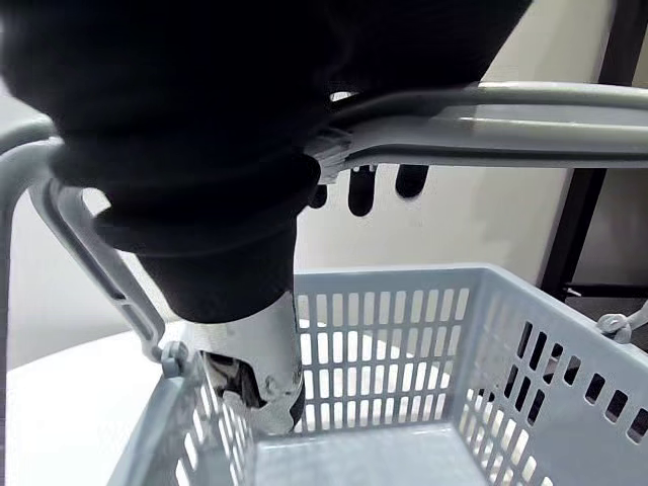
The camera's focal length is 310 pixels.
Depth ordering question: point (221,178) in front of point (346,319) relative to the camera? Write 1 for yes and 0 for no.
1
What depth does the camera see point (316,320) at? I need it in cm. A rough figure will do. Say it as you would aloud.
Thirty-one centimetres
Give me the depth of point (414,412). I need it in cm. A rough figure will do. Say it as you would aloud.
Thirty-three centimetres
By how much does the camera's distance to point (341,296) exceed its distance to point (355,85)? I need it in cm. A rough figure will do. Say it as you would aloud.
Twenty-three centimetres
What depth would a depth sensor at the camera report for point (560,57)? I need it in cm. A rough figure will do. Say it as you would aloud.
Fifty-eight centimetres
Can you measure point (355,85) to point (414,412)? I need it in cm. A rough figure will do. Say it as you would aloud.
Thirty-five centimetres
